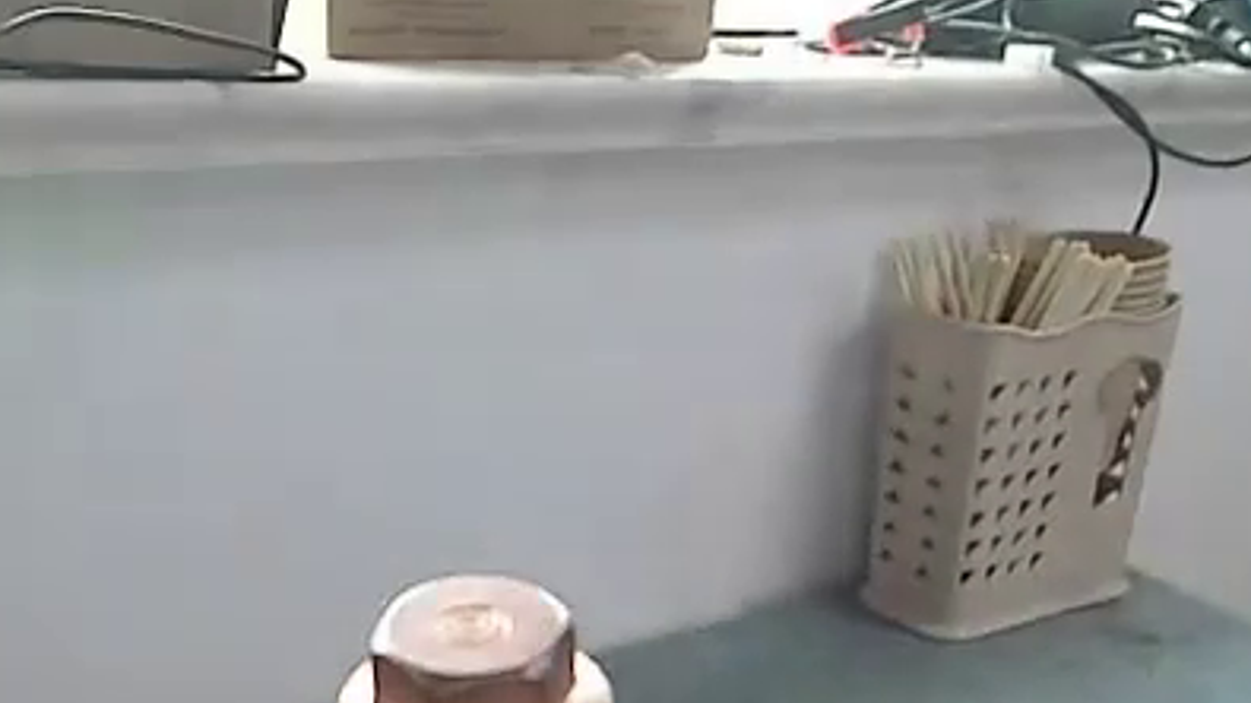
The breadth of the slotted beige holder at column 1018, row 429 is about 13.3cm.
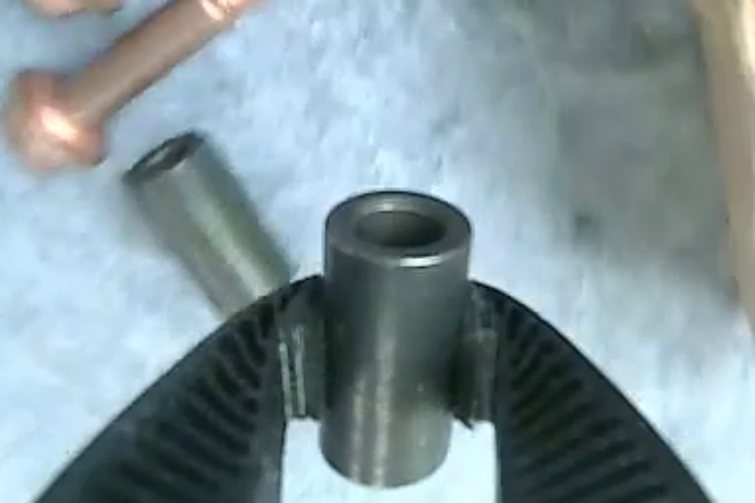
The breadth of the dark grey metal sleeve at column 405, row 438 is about 1.7cm.
